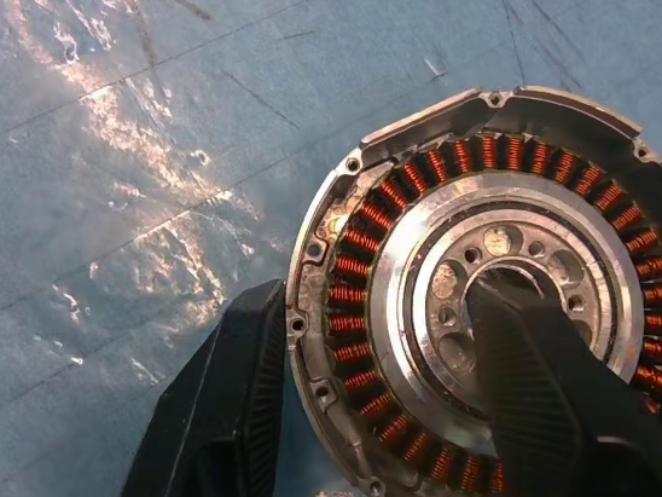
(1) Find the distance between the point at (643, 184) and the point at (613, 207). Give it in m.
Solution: roughly 0.008 meters
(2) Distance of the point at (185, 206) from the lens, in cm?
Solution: Maybe 11.7 centimeters.
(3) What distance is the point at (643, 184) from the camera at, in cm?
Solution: About 11.1 centimeters.
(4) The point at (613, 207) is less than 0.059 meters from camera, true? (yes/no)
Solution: no
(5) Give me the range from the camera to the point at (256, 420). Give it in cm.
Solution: 6.7 centimeters or so.
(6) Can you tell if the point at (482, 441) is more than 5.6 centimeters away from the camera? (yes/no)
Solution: yes
